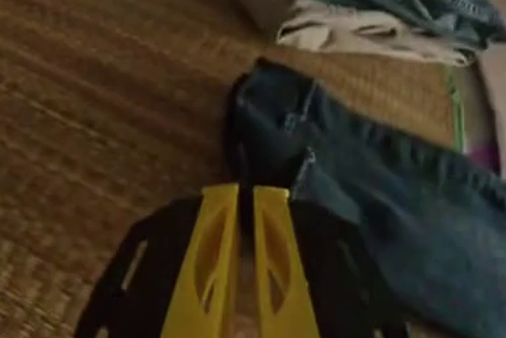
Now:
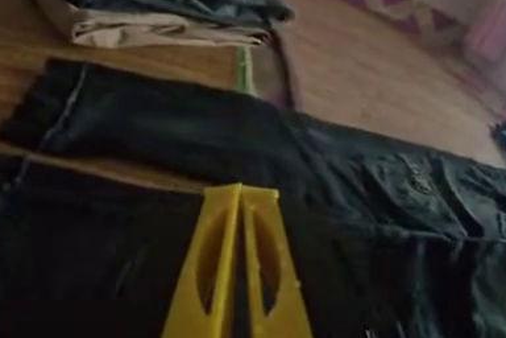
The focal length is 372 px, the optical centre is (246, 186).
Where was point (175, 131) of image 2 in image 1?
[406, 221]
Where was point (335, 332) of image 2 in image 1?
on the gripper
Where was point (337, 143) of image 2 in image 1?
out of view
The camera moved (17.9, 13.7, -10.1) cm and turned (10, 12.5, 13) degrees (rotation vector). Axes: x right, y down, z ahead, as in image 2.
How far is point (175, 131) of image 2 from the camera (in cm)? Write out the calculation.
In image 1: (406, 221)
Lens distortion: too large to triangulate
Depth ≈ 46.0 cm
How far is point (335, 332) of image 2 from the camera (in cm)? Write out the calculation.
In image 1: it moves with the camera, so can't triangulate
Depth ≈ 7.4 cm
